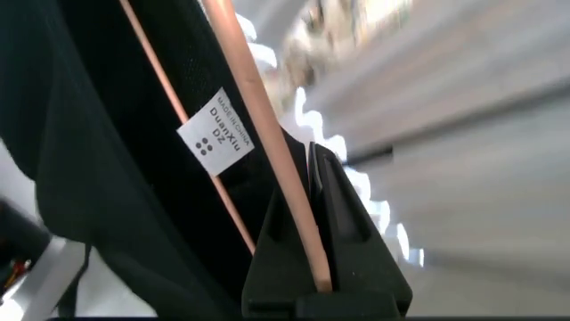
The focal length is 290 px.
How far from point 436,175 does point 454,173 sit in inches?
2.89

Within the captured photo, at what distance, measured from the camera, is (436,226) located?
1.418 m

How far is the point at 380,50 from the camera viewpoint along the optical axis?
3.517ft

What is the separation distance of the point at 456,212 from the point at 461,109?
52.6 centimetres

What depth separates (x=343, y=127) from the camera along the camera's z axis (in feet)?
4.603

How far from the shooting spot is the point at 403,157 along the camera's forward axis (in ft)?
4.279

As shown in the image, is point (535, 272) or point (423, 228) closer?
point (535, 272)

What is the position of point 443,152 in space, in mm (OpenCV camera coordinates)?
(652, -29, 1165)

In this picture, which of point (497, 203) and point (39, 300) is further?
point (497, 203)

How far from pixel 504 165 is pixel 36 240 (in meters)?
1.431

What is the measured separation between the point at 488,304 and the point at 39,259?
5.083ft

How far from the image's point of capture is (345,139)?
1.452 m

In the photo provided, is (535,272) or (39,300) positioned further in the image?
(535,272)

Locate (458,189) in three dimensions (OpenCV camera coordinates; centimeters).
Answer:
(74.8, 12.4, 122.5)

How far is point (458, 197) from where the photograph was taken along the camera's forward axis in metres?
1.247

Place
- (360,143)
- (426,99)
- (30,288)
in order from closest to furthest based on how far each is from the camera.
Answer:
(30,288) → (426,99) → (360,143)

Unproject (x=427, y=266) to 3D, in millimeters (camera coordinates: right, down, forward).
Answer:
(758, 551, 1499)

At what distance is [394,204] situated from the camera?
1.513 m

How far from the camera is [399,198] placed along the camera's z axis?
57.61 inches

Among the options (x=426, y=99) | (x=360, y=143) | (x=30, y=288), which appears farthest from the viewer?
(x=360, y=143)

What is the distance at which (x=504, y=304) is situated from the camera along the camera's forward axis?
3.787 feet

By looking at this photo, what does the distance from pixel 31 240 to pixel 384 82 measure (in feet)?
3.905

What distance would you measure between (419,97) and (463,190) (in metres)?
0.455
